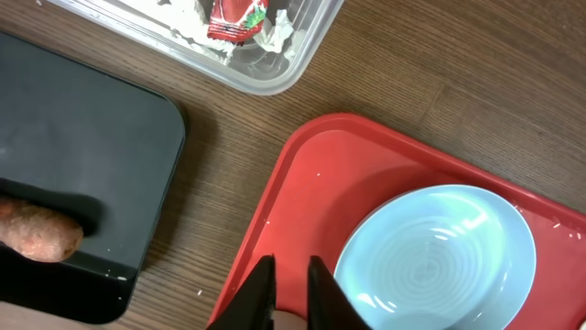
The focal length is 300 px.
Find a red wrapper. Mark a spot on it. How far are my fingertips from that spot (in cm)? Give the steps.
Where the fingertips would meet: at (291, 271), depth ≈ 9.5 cm
Red wrapper: at (236, 18), depth ≈ 17.5 cm
Forward = object depth − fingertip depth = 17.5 − 9.5 = 8.0 cm
Right of the fingertips ≈ -3.3 cm
Down from the fingertips ≈ -12.1 cm
Straight-line distance = √(forward² + right² + down²) = √(8.0² + (-3.3)² + (-12.1)²) = 14.9 cm
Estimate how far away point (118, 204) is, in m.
0.239
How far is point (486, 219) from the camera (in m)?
0.263
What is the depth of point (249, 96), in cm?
22.8
